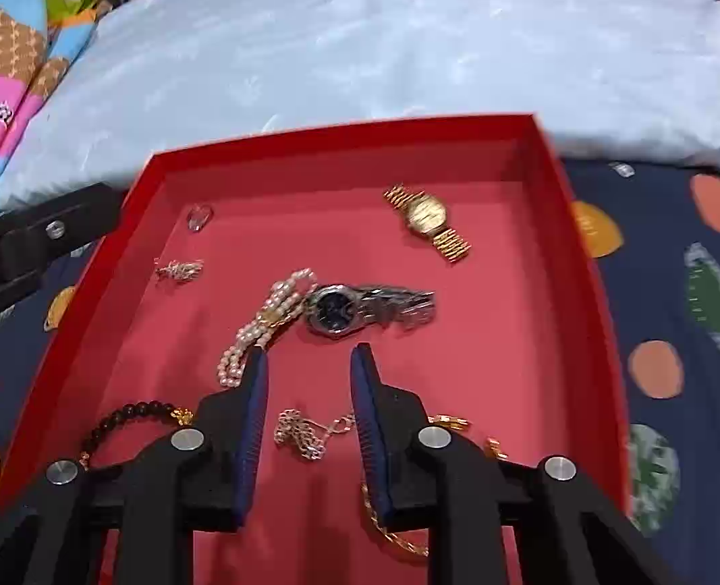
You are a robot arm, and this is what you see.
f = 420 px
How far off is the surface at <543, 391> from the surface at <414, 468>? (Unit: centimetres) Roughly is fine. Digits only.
11
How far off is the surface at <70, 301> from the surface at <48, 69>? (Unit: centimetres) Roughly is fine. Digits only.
50
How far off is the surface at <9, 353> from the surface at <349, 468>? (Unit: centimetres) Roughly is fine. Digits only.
26
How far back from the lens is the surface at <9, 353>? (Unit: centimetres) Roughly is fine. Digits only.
23
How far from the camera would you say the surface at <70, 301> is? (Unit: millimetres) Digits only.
176
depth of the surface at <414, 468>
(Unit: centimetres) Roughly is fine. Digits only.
8
